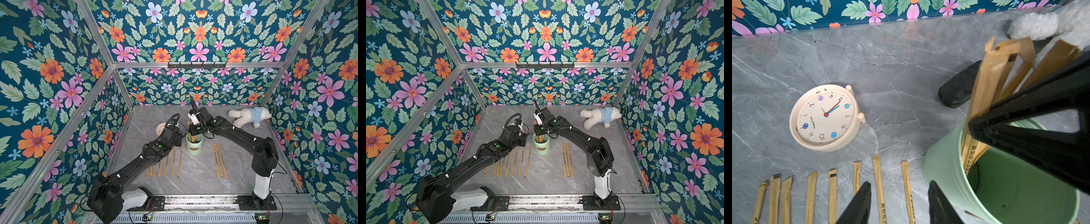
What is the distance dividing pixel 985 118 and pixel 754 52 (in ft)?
1.783

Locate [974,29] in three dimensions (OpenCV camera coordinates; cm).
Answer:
(20.0, -24.5, 44.4)

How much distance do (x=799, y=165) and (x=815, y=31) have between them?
1.139 ft

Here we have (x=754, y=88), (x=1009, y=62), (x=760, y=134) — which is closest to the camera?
(x=1009, y=62)

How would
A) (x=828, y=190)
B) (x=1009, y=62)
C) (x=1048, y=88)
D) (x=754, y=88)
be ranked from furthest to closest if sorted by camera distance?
(x=754, y=88) > (x=828, y=190) > (x=1009, y=62) > (x=1048, y=88)

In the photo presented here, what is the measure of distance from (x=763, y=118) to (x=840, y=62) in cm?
20.2

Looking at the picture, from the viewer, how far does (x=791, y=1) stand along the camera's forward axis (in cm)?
32.9

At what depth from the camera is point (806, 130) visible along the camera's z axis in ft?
0.783

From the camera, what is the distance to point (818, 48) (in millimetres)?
353

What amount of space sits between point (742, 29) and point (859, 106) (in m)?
0.413

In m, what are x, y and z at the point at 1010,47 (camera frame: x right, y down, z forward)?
(0.068, -0.042, 0.098)

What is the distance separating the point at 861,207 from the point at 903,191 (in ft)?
0.644

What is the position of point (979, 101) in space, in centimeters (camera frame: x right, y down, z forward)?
(5.3, -0.8, 10.9)

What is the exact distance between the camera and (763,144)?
0.245m

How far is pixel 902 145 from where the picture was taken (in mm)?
276

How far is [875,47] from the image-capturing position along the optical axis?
0.373m

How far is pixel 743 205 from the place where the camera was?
0.676ft

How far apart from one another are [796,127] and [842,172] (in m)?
0.119

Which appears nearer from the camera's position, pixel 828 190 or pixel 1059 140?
pixel 1059 140

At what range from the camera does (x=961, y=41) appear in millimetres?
416

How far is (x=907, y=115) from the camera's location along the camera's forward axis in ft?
0.990

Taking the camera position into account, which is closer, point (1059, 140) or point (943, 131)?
point (1059, 140)

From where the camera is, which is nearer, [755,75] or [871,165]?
[871,165]
